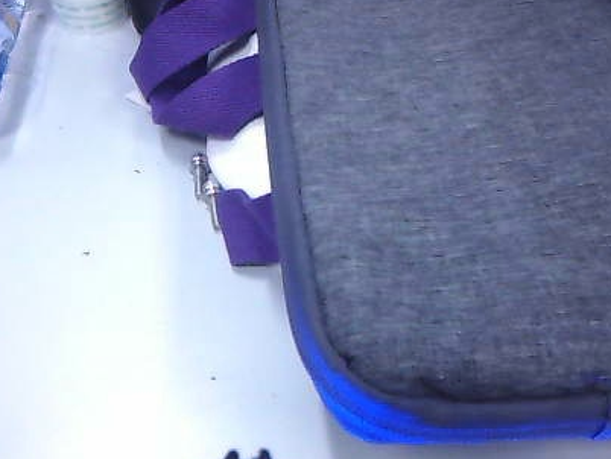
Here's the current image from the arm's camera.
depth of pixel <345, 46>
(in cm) Close to 28.1 cm.
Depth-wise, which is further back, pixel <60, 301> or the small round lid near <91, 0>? The small round lid near <91, 0>, it's more distant.
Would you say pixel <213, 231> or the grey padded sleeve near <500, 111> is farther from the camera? Pixel <213, 231>, it's more distant.
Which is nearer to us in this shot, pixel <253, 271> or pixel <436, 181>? Pixel <436, 181> sits closer.
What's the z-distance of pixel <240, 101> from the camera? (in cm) Depth: 30.7 cm.
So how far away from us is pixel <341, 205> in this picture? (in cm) Approximately 21.9 cm.
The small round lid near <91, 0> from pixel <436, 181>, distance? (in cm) Close to 30.5 cm.
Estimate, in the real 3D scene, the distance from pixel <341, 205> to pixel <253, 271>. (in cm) It comes to 7.7 cm.
